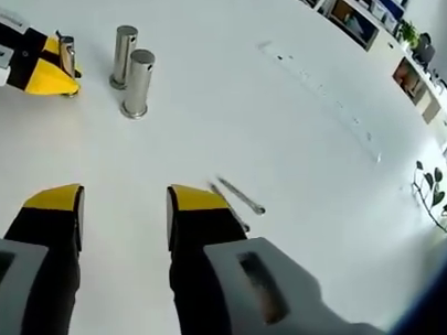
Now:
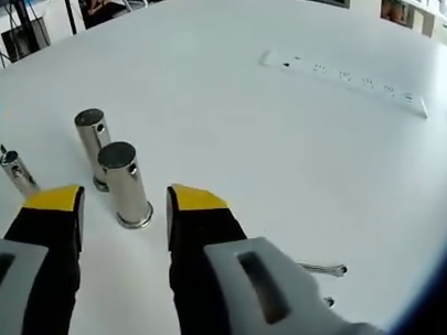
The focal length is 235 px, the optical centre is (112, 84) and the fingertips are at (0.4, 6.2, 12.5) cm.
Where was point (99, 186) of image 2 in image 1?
[114, 84]
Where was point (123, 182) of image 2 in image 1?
[140, 77]
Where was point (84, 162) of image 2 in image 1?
[109, 64]
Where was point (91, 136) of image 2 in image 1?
[124, 43]
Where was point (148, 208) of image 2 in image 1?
[144, 107]
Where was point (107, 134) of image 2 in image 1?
[134, 46]
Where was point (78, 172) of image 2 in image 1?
[100, 70]
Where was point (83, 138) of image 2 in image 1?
[118, 43]
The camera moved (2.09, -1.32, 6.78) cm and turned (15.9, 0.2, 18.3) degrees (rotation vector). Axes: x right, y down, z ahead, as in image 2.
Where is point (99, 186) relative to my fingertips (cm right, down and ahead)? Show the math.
Match in image 1: (114, 84)
Lens distortion: too large to triangulate
Depth ~ 16.8 cm
Right of the camera ~ -1.0 cm
Down from the camera ~ 7.9 cm
Offset = (right, down, depth) - fingertips = (-1.0, 7.9, 16.8) - (0.4, 6.2, 12.5) = (-1.4, 1.7, 4.3) cm
Between the fingers? no
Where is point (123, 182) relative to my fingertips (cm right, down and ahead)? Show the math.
Match in image 1: (140, 77)
Lens distortion: too large to triangulate
Depth ~ 11.2 cm
Right of the camera ~ 0.5 cm
Down from the camera ~ 5.0 cm
Offset = (right, down, depth) - fingertips = (0.5, 5.0, 11.2) - (0.4, 6.2, 12.5) = (0.1, -1.2, -1.3) cm
Between the fingers? maybe
